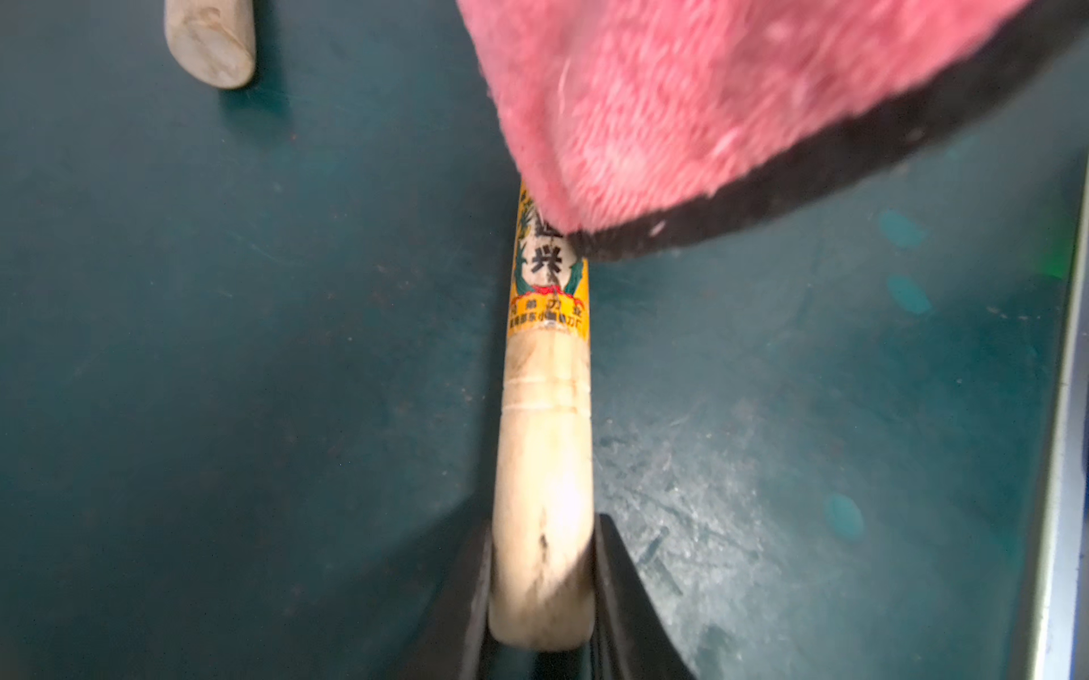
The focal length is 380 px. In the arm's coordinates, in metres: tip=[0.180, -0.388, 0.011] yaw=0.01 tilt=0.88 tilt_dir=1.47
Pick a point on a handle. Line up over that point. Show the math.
Handle: at (542, 515)
Where the gripper would land: (540, 546)
Offset right in the image ~ -0.004 m
Offset up in the image ~ 0.007 m
Image right, in the arm's axes = (cos(yaw), sin(yaw)) = (cos(0.01), sin(0.01)) = (1.000, 0.010)
Image up, in the arm's axes = (-sin(yaw), cos(yaw)) = (-0.010, 1.000)
Move = offset right * image right + offset up * image up = -0.004 * (1.000, 0.010) + 0.007 * (-0.010, 1.000) = (-0.004, 0.007) m
New position = tip + move = (0.180, -0.388) + (-0.004, 0.007) = (0.176, -0.381) m
Distance to move = sqrt((-0.004)**2 + 0.007**2) = 0.008 m
Lined up to begin with (within 0.02 m)? 0.008 < 0.02, so yes
